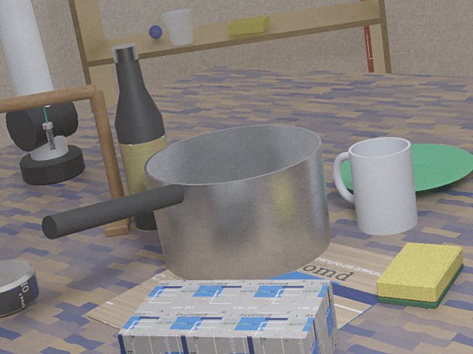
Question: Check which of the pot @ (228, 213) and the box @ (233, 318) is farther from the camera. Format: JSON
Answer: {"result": "pot"}

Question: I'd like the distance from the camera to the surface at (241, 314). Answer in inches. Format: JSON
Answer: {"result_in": 30.4}

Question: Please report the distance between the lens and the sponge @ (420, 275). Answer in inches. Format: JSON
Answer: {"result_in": 34.1}

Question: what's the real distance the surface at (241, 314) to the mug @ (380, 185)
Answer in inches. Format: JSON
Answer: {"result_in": 12.0}

